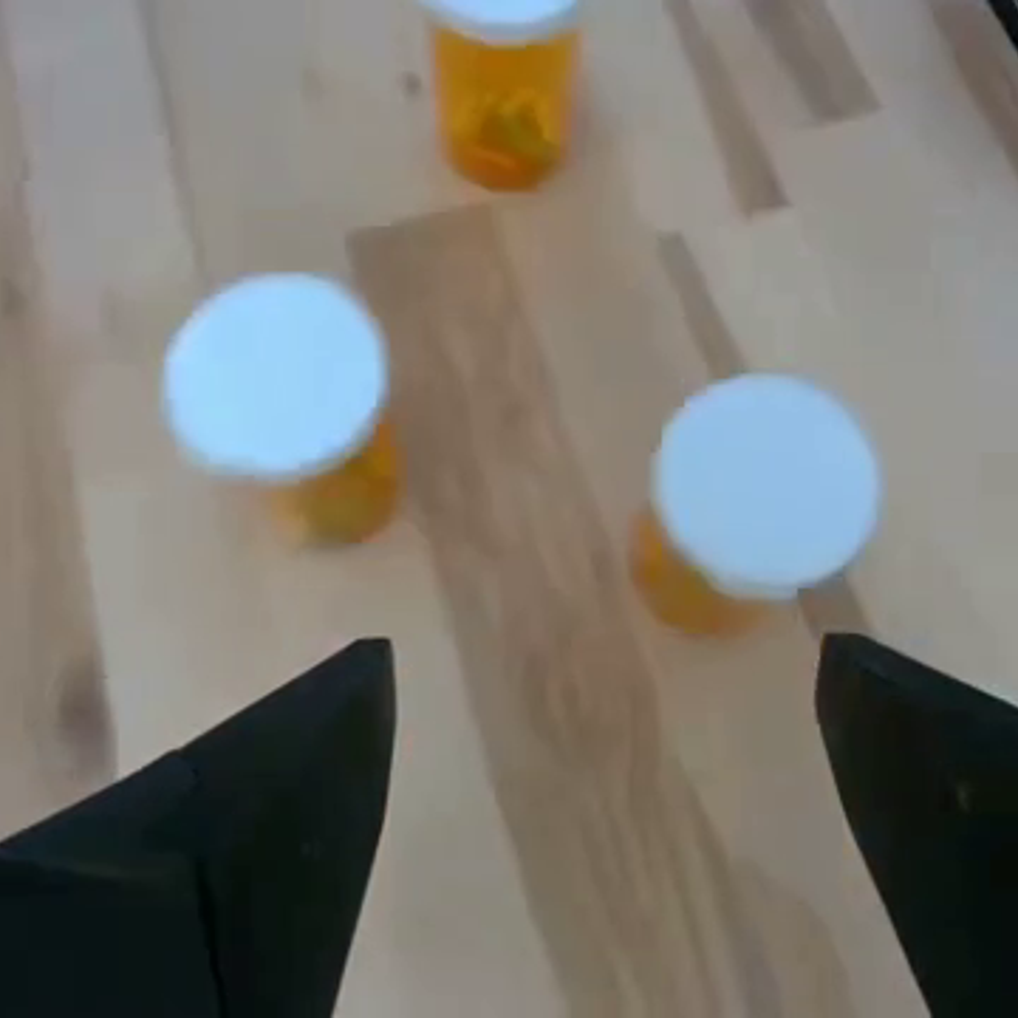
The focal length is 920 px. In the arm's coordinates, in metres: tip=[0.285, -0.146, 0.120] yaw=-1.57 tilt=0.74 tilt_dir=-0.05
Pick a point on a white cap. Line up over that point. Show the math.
White cap: pixel (767, 482)
Where the gripper would land: (552, 786)
Gap right in the image ≈ 0.039 m
Gap up in the image ≈ 0.051 m
Image right, in the arm's axes = (cos(yaw), sin(yaw)) = (cos(-1.57), sin(-1.57)) = (0.001, -1.000)
Image up, in the arm's axes = (-sin(yaw), cos(yaw)) = (1.000, 0.001)
Move = gap right * image right + gap up * image up = 0.039 * (0.001, -1.000) + 0.051 * (1.000, 0.001) = (0.051, -0.039) m
Goal = tip + move = (0.285, -0.146) + (0.051, -0.039) = (0.336, -0.185) m
Length of the move = sqrt(0.051^2 + (-0.039)^2) = 0.064 m
Lined up before the move (within 0.02 m)? 0.064 >= 0.02, so no
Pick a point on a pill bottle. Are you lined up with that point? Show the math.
Pill bottle: pixel (504, 74)
Where the gripper would land: (552, 786)
Gap right in the image ≈ -0.014 m
Gap up in the image ≈ 0.171 m
Image right, in the arm's axes = (cos(yaw), sin(yaw)) = (cos(-1.57), sin(-1.57)) = (0.001, -1.000)
Image up, in the arm's axes = (-sin(yaw), cos(yaw)) = (1.000, 0.001)
Move = gap right * image right + gap up * image up = -0.014 * (0.001, -1.000) + 0.171 * (1.000, 0.001) = (0.171, 0.014) m
Goal = tip + move = (0.285, -0.146) + (0.171, 0.014) = (0.456, -0.132) m
Length of the move = sqrt(0.171^2 + 0.014^2) = 0.172 m
Lined up (within 0.02 m)? 0.172 >= 0.02, so no
